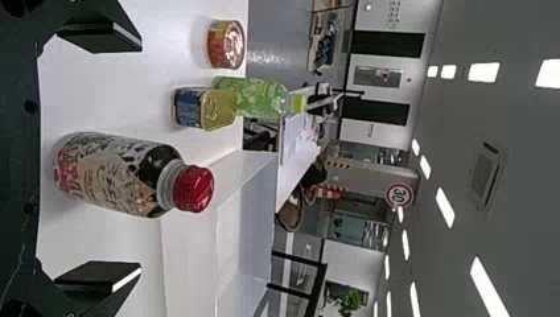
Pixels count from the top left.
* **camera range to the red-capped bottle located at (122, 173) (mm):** 218
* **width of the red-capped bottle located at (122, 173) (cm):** 6.0
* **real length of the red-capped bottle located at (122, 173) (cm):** 13.3
